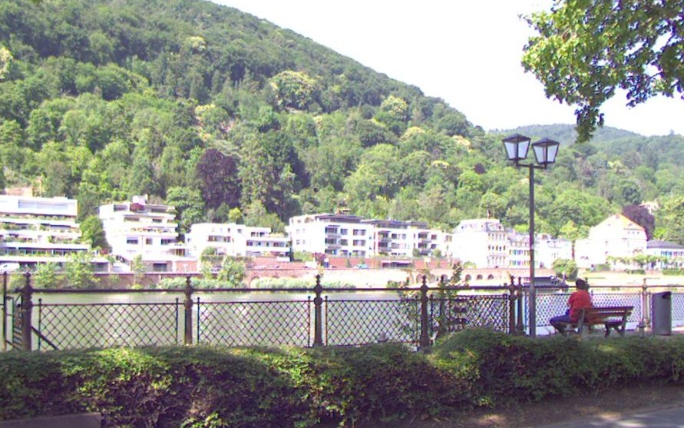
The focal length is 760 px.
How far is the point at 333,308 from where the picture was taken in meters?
12.0

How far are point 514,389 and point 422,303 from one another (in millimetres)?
7038

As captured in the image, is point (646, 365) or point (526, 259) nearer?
point (646, 365)

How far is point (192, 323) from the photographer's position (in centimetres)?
1057

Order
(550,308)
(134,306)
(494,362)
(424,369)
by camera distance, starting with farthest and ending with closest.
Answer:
(550,308) > (134,306) > (494,362) > (424,369)

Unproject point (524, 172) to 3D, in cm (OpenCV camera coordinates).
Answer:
(329, -71, 1440)

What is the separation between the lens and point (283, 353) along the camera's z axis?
6.55 m

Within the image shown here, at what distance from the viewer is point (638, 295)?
68.0 ft

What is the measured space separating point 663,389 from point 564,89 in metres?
13.6

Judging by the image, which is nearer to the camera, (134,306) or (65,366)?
(65,366)

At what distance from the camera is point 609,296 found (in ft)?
65.5

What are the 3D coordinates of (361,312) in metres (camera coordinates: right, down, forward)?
(0.30, 1.57, 12.53)

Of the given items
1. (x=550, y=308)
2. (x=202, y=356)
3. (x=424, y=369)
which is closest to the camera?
(x=202, y=356)

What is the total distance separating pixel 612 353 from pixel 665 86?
68.9ft

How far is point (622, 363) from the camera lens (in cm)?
947

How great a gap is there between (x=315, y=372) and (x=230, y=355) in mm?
828

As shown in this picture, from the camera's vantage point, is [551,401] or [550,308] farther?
[550,308]

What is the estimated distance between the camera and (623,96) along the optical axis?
89.2 ft

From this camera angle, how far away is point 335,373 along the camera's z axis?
6754 mm

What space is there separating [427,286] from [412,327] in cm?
87

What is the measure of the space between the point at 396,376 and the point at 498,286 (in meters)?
7.92

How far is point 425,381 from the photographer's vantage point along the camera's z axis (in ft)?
24.3

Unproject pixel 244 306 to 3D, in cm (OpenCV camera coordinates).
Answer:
(-147, 133, 1119)
